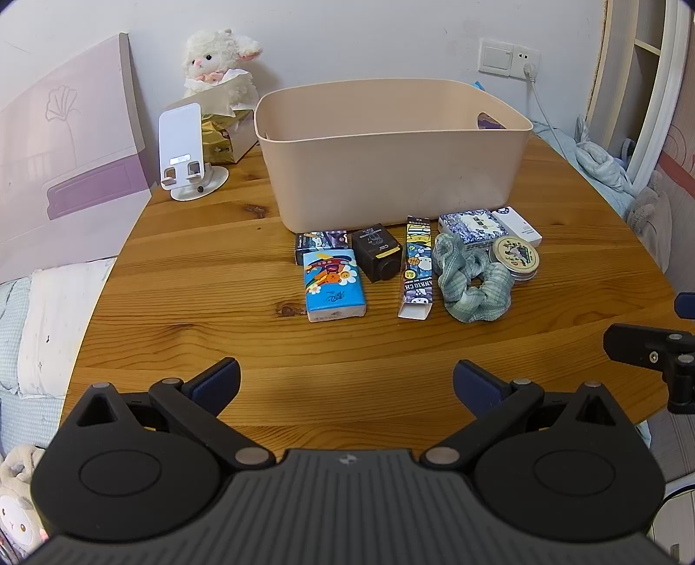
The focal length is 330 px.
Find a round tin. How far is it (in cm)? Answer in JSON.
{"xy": [516, 257], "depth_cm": 28.4}
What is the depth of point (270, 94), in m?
0.358
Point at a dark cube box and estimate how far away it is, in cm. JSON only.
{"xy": [377, 252], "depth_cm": 27.8}
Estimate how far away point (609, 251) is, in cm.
31.8
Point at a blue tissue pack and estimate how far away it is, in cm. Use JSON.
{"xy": [333, 286], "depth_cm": 26.8}
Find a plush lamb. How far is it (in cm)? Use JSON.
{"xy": [217, 65], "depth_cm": 45.7}
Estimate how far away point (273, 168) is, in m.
0.271
